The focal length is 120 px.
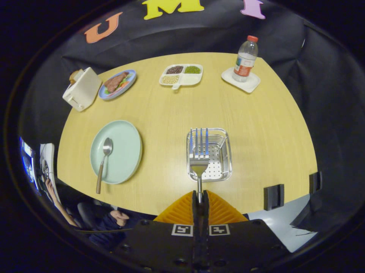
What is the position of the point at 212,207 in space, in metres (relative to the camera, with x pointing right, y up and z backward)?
(0.025, -0.078, -0.094)

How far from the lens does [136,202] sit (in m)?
0.264

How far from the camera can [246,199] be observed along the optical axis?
227 millimetres

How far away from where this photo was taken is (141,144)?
0.333 metres

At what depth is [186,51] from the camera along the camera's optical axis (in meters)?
0.609

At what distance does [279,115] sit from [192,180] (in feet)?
1.179

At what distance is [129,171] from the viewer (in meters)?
0.297

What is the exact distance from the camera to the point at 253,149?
0.910 feet

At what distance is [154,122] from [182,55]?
1.703ft

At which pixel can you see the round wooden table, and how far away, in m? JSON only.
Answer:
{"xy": [170, 110], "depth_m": 0.367}

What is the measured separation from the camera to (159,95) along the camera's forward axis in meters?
0.405

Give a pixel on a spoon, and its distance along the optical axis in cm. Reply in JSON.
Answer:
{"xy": [104, 161], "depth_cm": 32.5}

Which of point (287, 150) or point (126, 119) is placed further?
point (126, 119)

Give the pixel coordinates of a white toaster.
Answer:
(82, 90)

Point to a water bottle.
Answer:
(246, 59)

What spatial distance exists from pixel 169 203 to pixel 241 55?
1.750ft

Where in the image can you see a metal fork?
(199, 154)

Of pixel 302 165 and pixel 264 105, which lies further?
pixel 264 105

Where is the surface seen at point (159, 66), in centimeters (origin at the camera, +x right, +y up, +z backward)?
(-13.1, 39.7, -50.8)

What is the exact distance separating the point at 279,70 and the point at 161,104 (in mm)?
905

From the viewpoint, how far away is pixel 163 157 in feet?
1.008

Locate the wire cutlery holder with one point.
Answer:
(223, 172)

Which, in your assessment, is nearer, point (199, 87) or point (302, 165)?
point (302, 165)
